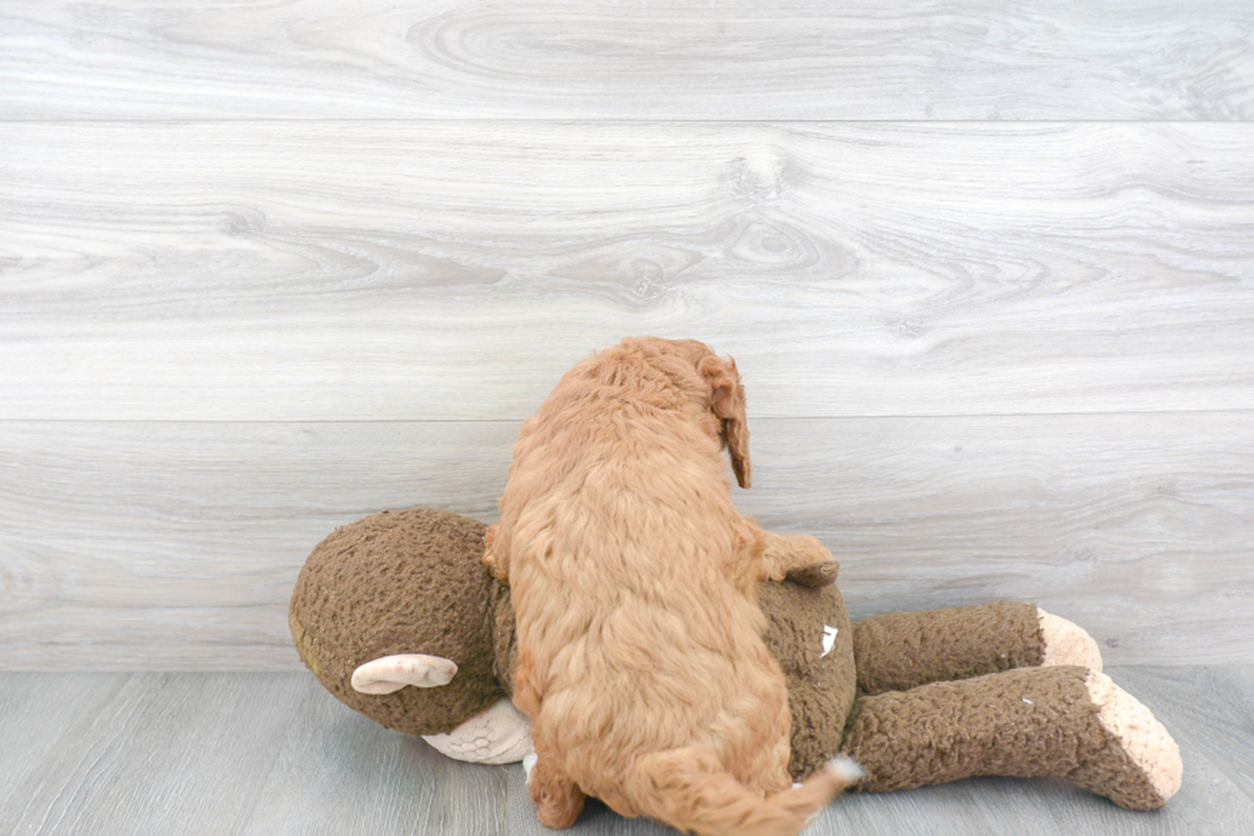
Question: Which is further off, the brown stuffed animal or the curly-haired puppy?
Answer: The brown stuffed animal

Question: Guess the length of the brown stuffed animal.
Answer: 59.6 cm

